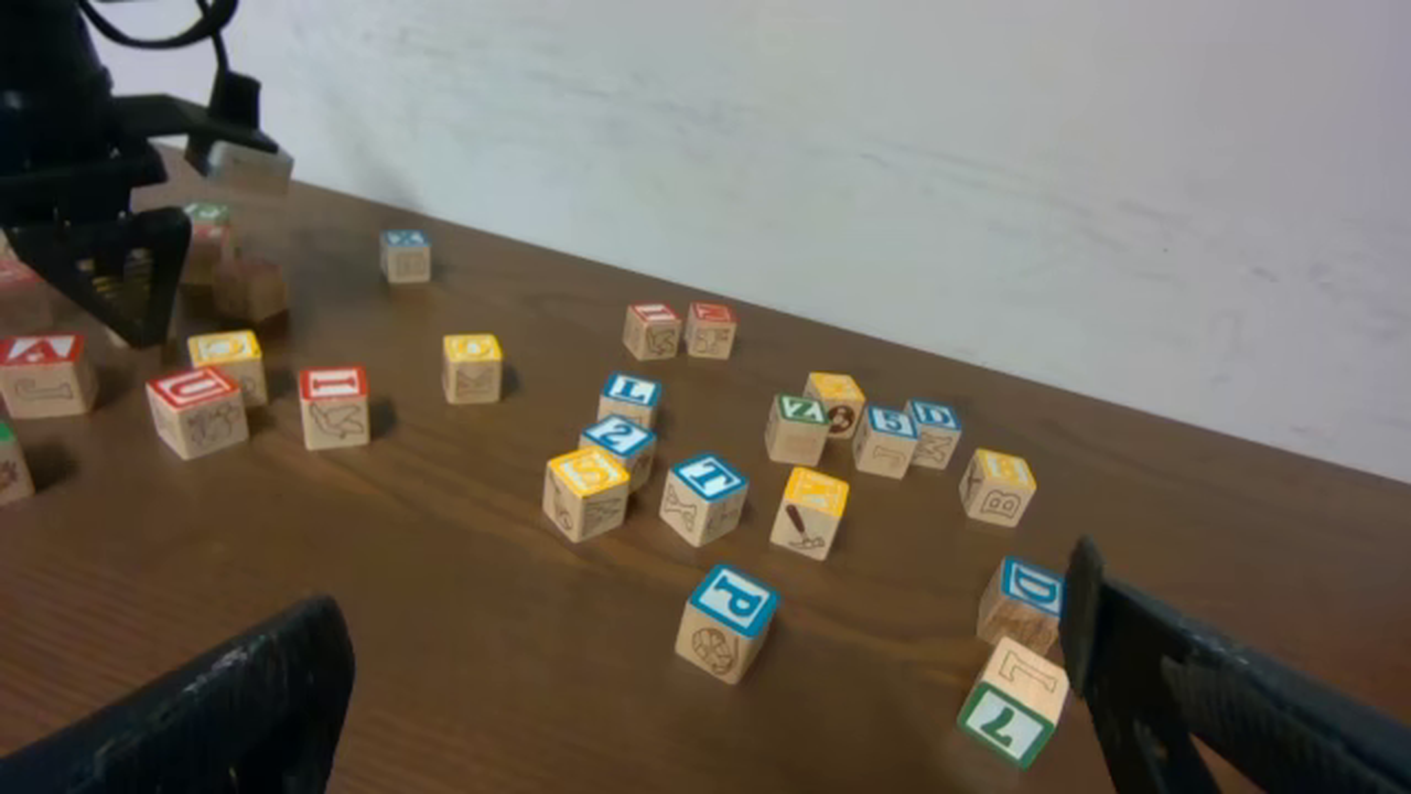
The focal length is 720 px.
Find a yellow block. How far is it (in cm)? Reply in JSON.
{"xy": [816, 492], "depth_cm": 36.1}
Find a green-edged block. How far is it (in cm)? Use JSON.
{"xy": [997, 720], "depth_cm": 28.5}
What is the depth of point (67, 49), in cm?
31.6
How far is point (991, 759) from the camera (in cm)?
28.7
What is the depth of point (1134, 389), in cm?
59.3
